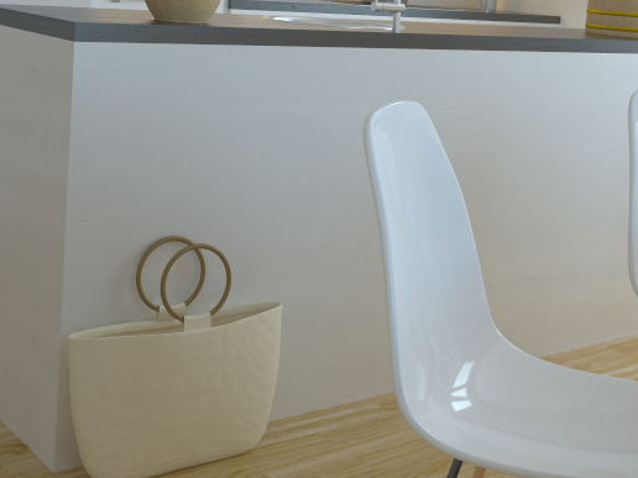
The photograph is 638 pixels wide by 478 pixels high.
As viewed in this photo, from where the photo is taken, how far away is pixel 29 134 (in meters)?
2.46

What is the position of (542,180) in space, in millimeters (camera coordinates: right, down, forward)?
(643, -164, 3131)

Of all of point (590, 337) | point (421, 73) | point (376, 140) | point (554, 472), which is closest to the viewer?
point (554, 472)

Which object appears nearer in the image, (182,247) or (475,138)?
(182,247)

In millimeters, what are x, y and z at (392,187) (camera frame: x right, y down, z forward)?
(108, -76, 1608)

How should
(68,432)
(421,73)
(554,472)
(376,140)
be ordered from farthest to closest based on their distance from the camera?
1. (421,73)
2. (68,432)
3. (376,140)
4. (554,472)

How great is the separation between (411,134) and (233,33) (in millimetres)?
869

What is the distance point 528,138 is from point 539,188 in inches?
6.3

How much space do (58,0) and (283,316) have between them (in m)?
1.92

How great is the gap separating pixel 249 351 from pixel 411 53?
2.77 ft

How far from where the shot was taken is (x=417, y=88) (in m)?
2.78

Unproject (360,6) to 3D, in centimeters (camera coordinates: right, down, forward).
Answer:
(18, -104, 483)

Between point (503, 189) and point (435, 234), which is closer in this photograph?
point (435, 234)

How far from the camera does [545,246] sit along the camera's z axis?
320cm

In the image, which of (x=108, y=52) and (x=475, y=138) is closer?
(x=108, y=52)

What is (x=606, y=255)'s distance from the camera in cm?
337

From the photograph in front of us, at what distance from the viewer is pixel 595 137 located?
10.6 ft

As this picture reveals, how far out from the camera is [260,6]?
454 cm

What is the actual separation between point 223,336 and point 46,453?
445 millimetres

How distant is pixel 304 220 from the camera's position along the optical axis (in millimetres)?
2671

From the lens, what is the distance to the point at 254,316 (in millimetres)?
2488

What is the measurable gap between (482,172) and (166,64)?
102 centimetres

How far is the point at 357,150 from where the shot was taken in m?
2.71
